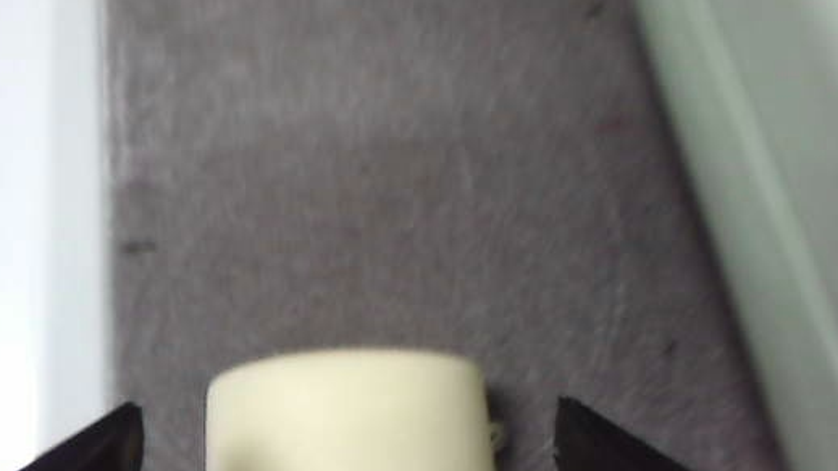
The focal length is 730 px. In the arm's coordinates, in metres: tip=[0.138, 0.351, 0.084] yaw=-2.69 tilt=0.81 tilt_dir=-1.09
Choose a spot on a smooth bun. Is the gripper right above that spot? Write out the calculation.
Smooth bun: at (349, 444)
Going straight down, the gripper lands at: (355, 447)
Offset right in the picture ≈ -0.001 m
Offset up in the picture ≈ 0.000 m
Picture right, in the arm's axes = (cos(yaw), sin(yaw)) = (cos(-2.69), sin(-2.69)) = (-0.900, -0.436)
Picture up, in the arm's axes = (-sin(yaw), cos(yaw)) = (0.436, -0.900)
Move = offset right × picture right + offset up × picture up = -0.001 × (-0.900, -0.436) + 0.000 × (0.436, -0.900) = (0.001, 0.000) m
Goal = tip + move = (0.138, 0.351) + (0.001, 0.000) = (0.139, 0.351) m
Length of the move = √(0.001² + 0.000²) = 0.001 m
Lined up (within 0.02 m)? 0.001 < 0.02, so yes
